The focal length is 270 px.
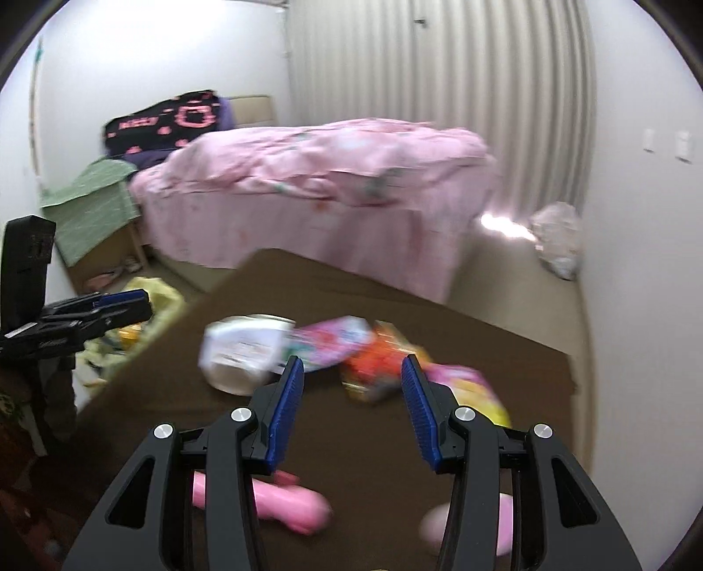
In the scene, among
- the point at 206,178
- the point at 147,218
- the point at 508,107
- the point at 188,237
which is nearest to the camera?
the point at 206,178

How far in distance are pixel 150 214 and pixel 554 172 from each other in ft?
8.824

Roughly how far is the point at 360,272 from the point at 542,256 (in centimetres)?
146.9

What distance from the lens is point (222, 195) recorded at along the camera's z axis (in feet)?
2.247

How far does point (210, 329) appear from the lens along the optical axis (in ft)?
0.955

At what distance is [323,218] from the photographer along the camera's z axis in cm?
52.7

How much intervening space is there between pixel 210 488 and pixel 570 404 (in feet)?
1.261

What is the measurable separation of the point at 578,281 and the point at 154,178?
2582 mm

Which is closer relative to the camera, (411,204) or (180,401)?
(180,401)

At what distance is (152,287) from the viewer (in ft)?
1.272

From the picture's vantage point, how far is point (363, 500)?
18.0 centimetres

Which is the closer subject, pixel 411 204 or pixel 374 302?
pixel 374 302

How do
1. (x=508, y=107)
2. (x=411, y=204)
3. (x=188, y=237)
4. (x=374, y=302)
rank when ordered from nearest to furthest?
(x=374, y=302), (x=411, y=204), (x=188, y=237), (x=508, y=107)

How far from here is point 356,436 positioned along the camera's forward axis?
22.8 centimetres

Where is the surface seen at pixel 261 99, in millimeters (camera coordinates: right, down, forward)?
(-868, -1878, 2002)

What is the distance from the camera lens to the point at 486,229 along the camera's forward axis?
181.9 cm

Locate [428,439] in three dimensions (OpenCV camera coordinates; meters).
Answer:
(0.023, 0.044, 0.072)

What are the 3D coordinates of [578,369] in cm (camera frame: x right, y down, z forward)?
(93.0, 30.6, 79.6)

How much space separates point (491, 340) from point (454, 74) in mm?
2151

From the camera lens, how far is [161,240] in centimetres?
123.9

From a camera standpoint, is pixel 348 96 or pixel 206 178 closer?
pixel 206 178

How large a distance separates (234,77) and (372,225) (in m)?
2.491

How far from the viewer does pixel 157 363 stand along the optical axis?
0.263m
